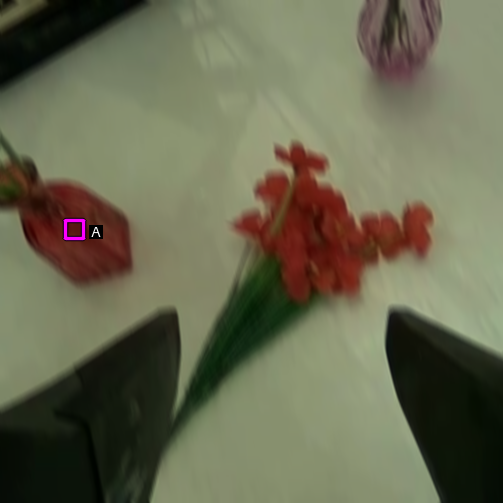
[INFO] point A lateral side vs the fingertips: Left
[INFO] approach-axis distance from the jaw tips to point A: 21.9 cm
